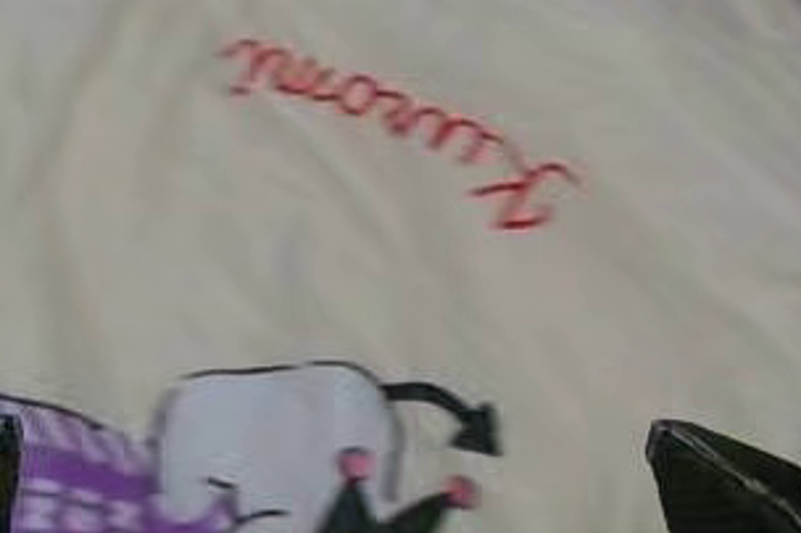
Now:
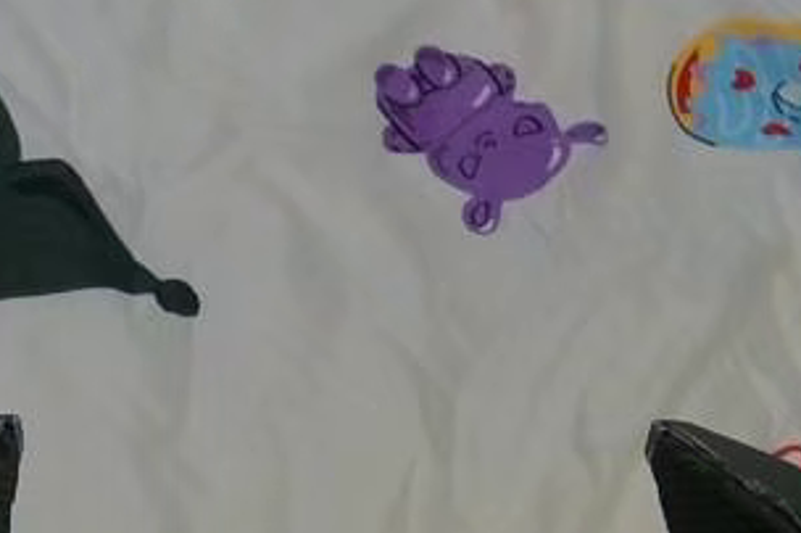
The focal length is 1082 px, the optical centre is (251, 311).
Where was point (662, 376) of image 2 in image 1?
[96, 5]
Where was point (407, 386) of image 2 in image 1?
out of view
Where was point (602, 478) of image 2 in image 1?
[49, 118]
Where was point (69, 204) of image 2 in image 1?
out of view
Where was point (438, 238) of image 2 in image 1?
out of view
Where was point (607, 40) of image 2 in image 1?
out of view
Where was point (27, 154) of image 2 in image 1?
out of view
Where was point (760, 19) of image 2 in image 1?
out of view
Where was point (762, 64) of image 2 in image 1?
out of view
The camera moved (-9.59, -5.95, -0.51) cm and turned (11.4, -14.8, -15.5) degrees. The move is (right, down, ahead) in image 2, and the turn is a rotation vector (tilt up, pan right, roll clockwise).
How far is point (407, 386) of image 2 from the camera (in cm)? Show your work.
In image 1: out of view, so can't triangulate
Estimated depth ≈ 43.6 cm
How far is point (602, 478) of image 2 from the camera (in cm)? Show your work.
In image 1: (49, 118)
Lens distortion: small
Corrected for the turn = (49, 118) rotated by (-11.4, 14.8, 15.5) degrees = (358, 327)
Shift in x = 358 - 602 = -244 px
Pixels from centre = 358 - 251 = 107 px
Depth = (focal length × move right - pixels from centre × move ahead) / shift = (1082 × (-9.59) - 107 × (-0.51)) / (-244) = (-10376.38 - (-54.57)) / (-244) = -10321.81 / (-244) = 42.3 cm
